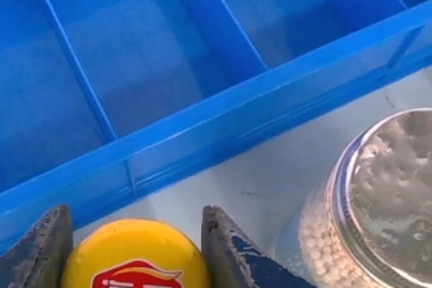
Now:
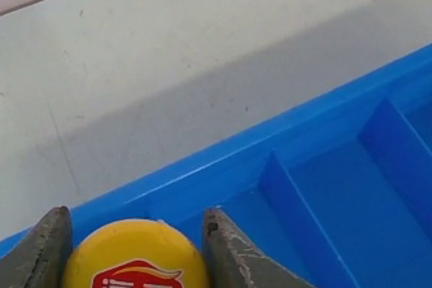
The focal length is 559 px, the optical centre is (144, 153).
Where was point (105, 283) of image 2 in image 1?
moved
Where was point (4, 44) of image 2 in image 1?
out of view
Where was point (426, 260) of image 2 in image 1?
out of view
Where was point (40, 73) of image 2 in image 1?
out of view
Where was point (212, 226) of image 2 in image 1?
on the gripper
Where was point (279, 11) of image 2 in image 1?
out of view
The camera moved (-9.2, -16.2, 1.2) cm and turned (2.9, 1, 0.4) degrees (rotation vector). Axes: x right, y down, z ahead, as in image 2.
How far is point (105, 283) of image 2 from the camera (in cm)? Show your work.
Match in image 1: it moved, so can't triangulate
Depth by eye: about 11.5 cm
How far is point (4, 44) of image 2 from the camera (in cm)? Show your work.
Match in image 1: out of view, so can't triangulate
Depth by eye: about 44.0 cm
